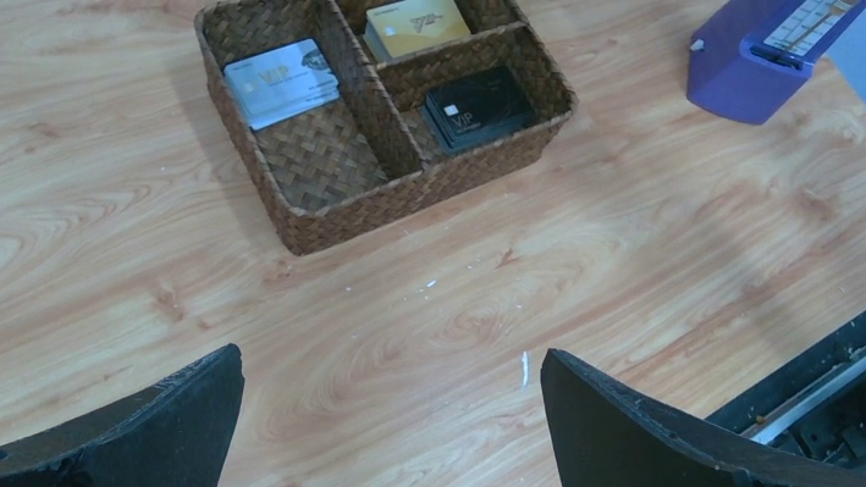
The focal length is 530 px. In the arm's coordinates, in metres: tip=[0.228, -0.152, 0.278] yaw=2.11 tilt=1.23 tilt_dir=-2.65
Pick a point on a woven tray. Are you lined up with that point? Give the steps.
Woven tray: at (349, 165)
Where the gripper would land if lowered vertically: (339, 436)
Gap right in the picture ≈ -0.002 m
Gap up in the picture ≈ 0.232 m
Picture right, in the arm's axes = (cos(yaw), sin(yaw)) = (cos(2.11), sin(2.11)) = (-0.513, 0.858)
Picture up, in the arm's axes = (-sin(yaw), cos(yaw)) = (-0.858, -0.513)
Move = gap right * picture right + gap up * picture up = -0.002 * (-0.513, 0.858) + 0.232 * (-0.858, -0.513) = (-0.198, -0.121) m
Goal = tip + move = (0.228, -0.152) + (-0.198, -0.121) = (0.030, -0.273) m
Distance to move = sqrt((-0.198)^2 + (-0.121)^2) = 0.232 m
Lined up (within 0.02 m)? 0.232 >= 0.02, so no
